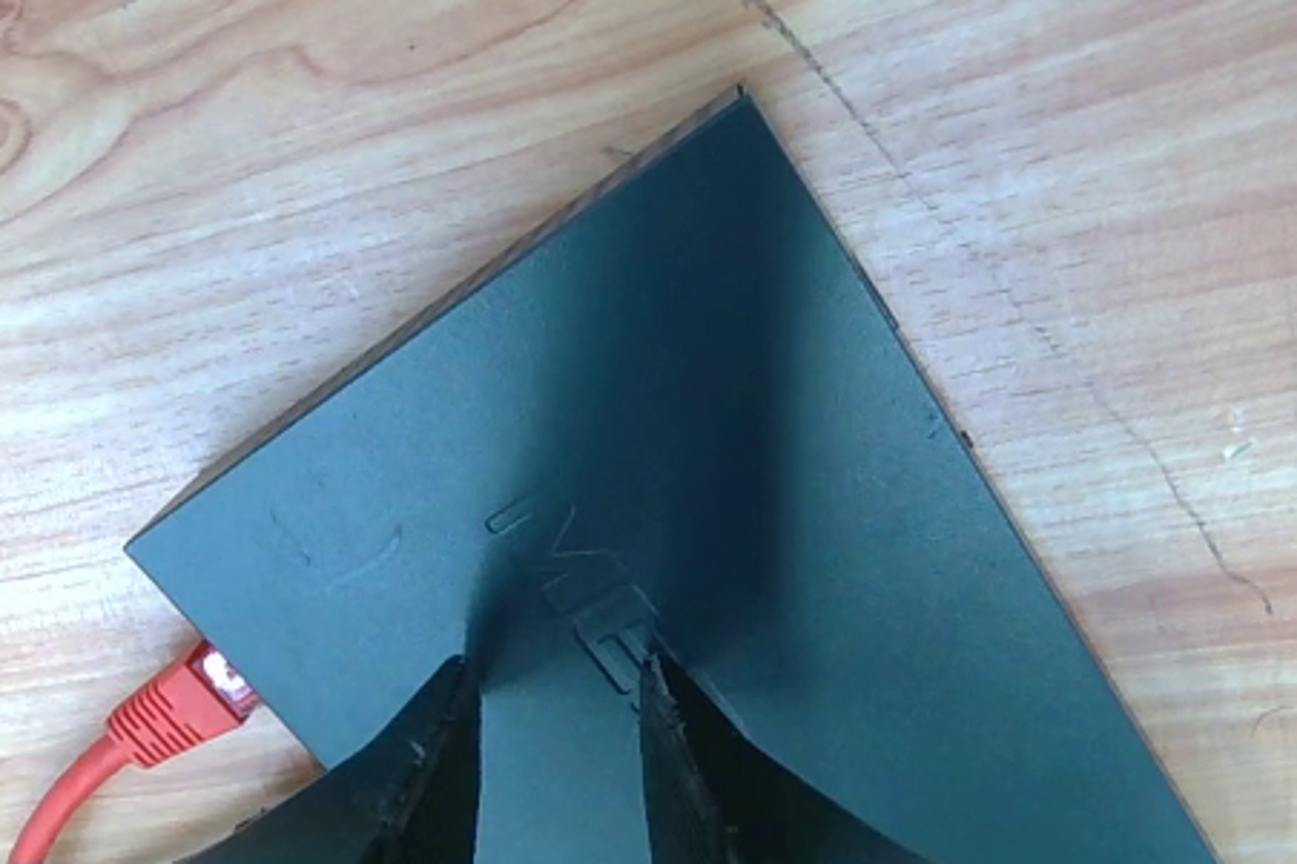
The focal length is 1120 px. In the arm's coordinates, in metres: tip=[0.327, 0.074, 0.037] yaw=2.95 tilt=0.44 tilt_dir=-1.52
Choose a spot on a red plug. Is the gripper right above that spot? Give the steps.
Red plug: pixel (196, 701)
Spot straight below the gripper: (563, 686)
Offset right in the picture ≈ -0.058 m
Offset up in the picture ≈ -0.012 m
Picture right, in the arm's axes = (cos(yaw), sin(yaw)) = (cos(2.95), sin(2.95)) = (-0.982, 0.190)
Picture up, in the arm's axes = (-sin(yaw), cos(yaw)) = (-0.190, -0.982)
Move = offset right × picture right + offset up × picture up = -0.058 × (-0.982, 0.190) + (-0.012) × (-0.190, -0.982) = (0.059, 0.001) m
New position = tip + move = (0.327, 0.074) + (0.059, 0.001) = (0.386, 0.075) m
Length of the move = √(0.059² + 0.001²) = 0.059 m
Lined up (within 0.02 m)? 0.059 ≥ 0.02, so no
